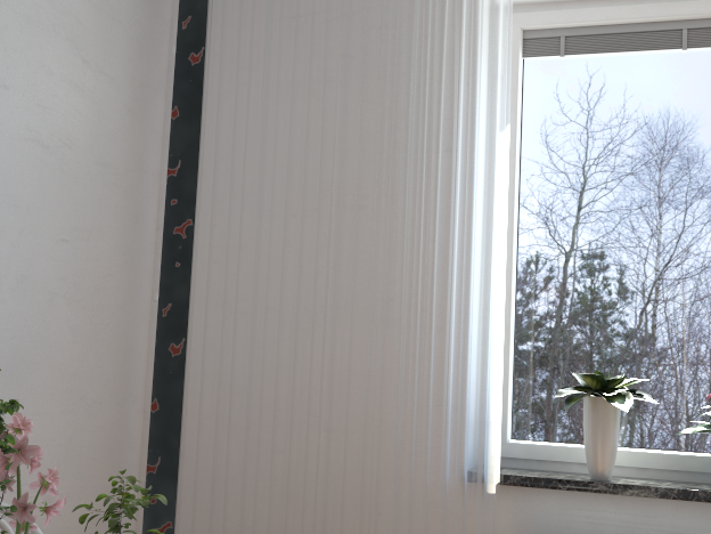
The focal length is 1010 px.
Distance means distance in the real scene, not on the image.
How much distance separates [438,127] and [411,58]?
24cm

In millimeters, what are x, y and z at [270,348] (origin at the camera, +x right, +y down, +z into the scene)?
(-267, 256, 3169)

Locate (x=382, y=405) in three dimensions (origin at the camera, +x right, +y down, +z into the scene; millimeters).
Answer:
(80, 415, 3030)

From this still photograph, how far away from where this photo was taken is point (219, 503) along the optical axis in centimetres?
317

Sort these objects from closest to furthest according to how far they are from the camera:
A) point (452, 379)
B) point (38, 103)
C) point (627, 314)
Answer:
point (38, 103) → point (452, 379) → point (627, 314)

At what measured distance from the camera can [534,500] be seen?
9.67 ft

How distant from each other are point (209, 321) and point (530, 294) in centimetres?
104

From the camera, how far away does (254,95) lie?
3.29 metres

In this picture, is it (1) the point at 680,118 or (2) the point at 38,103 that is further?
(1) the point at 680,118

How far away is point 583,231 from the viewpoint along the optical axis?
325cm

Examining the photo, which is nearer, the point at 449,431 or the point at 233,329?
the point at 449,431

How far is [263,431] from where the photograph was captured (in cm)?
314

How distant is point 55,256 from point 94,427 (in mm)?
565

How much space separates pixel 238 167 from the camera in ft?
10.8

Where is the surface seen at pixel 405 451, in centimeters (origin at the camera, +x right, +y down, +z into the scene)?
(15, 54, 299)

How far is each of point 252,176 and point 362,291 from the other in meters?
0.54

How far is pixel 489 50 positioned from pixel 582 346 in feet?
3.16

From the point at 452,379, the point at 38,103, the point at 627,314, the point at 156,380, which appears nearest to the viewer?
the point at 38,103

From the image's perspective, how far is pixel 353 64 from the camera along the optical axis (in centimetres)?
319

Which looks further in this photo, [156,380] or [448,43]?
[156,380]

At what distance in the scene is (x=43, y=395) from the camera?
9.30 feet

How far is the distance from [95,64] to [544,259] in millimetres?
1537

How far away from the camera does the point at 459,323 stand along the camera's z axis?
2.99 metres
